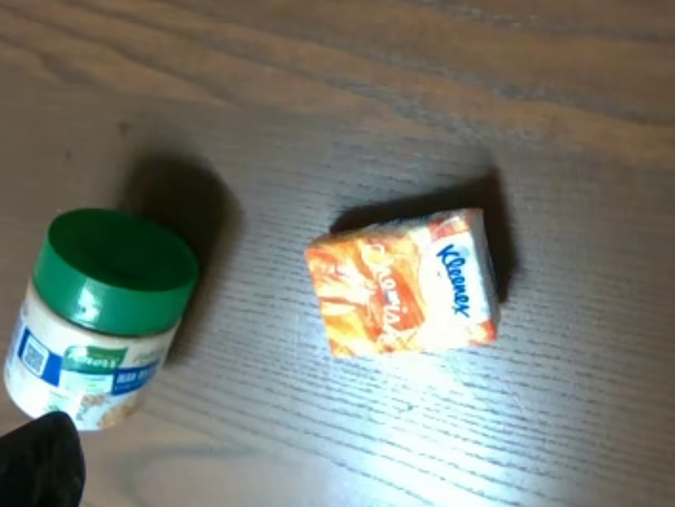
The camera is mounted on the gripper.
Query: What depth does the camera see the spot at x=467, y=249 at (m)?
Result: Depth: 0.232 metres.
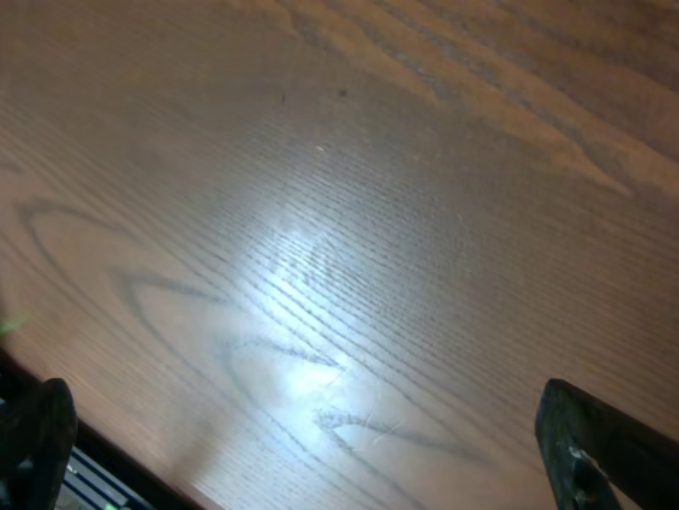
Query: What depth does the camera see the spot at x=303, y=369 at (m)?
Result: Depth: 0.328 metres.
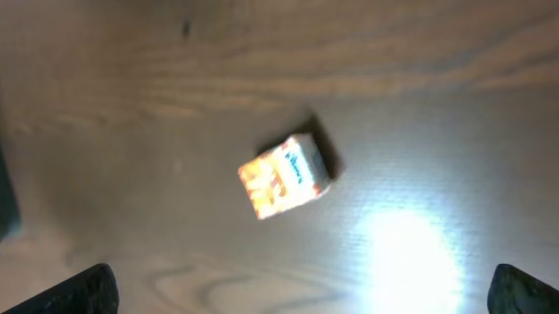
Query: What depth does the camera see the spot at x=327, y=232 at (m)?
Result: Depth: 0.335 metres.
